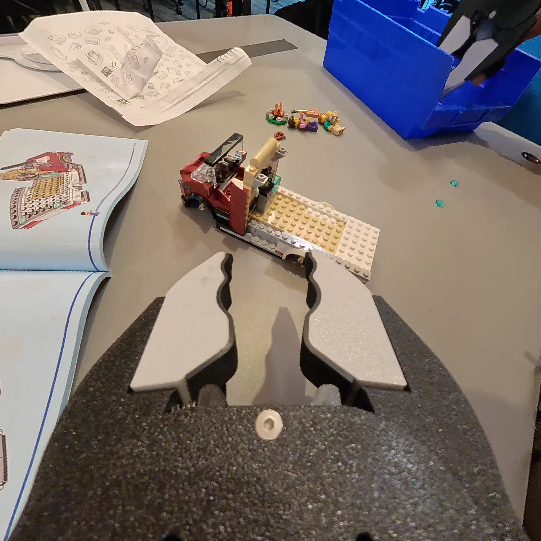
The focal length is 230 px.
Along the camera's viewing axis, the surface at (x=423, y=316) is 20.2 centimeters out.
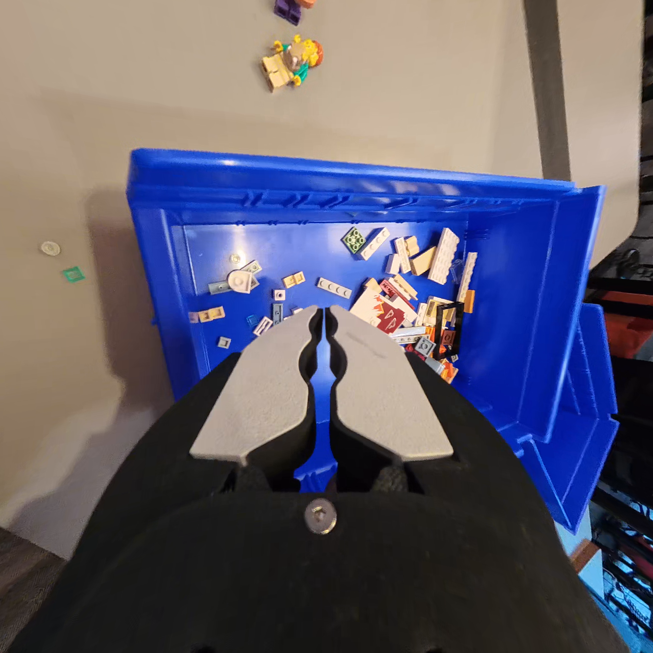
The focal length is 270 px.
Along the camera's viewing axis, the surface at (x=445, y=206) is 19.4 centimeters out.
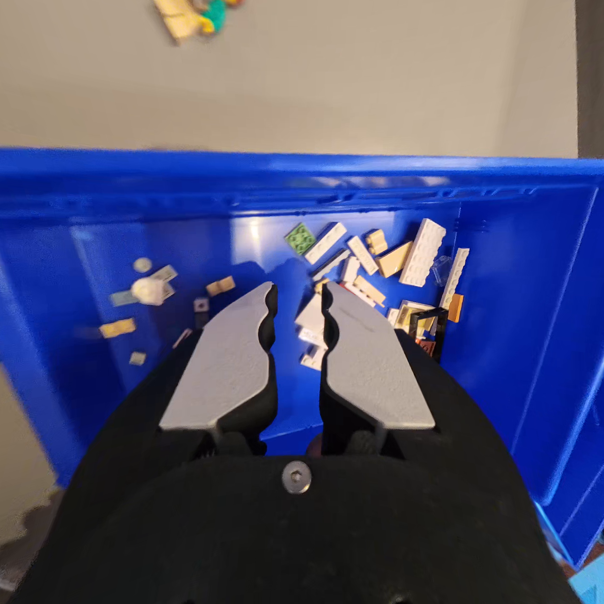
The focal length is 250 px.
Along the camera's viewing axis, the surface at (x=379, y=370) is 7.8 centimeters out.
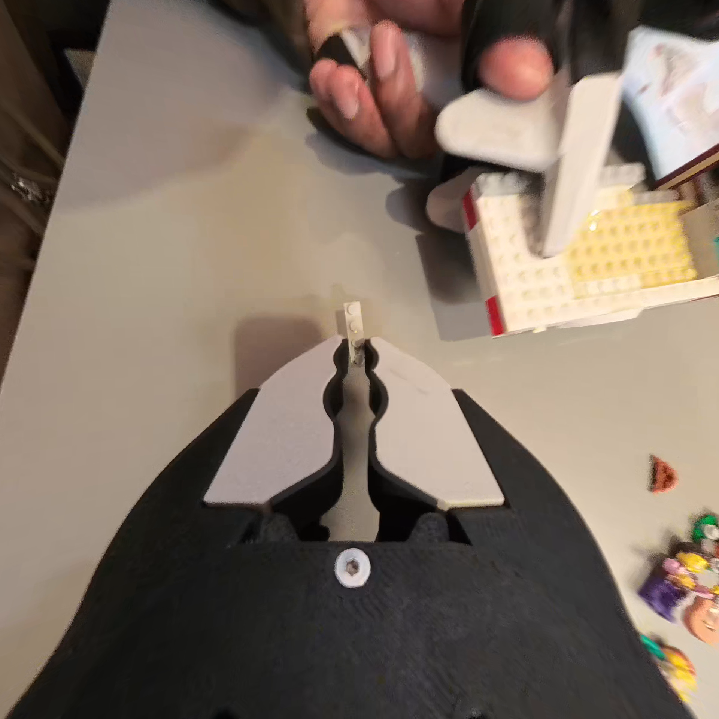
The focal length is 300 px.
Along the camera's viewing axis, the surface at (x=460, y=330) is 18.3 centimeters out.
